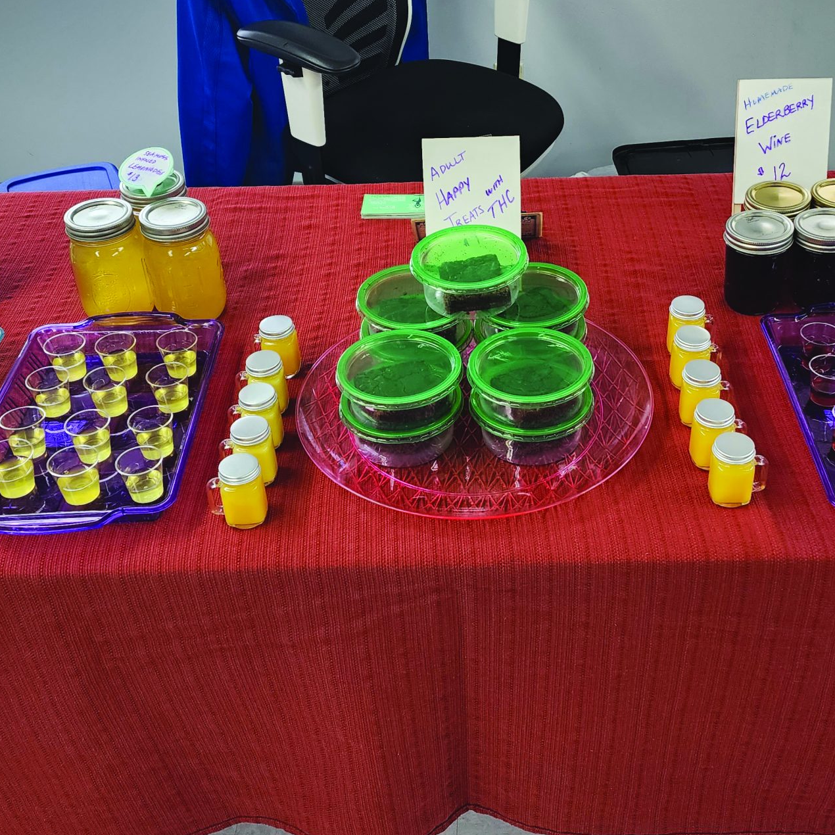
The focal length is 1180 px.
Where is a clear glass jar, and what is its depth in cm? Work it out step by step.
Pixel: (183, 259)
Edge pixels: (166, 202), (202, 319)
Apparent size = √((202 - 166)² + (319 - 202)²) = 122 px
True size ≈ 14.5 cm
Distance = focal length · true size / apparent size = 1180 · 14.5 / 122 = 140.2 cm
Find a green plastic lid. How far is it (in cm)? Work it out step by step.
Pixel: (530, 367)
Edge pixels: (466, 367), (592, 365)
Apparent size = √((592 - 466)² + (367 - 365)²) = 126 px
True size ≈ 13.0 cm
Distance = focal length · true size / apparent size = 1180 · 13.0 / 126 = 121.7 cm
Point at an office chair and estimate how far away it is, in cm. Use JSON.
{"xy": [367, 18], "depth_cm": 238.0}
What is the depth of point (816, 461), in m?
1.20
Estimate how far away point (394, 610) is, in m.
1.15
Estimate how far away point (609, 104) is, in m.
2.95
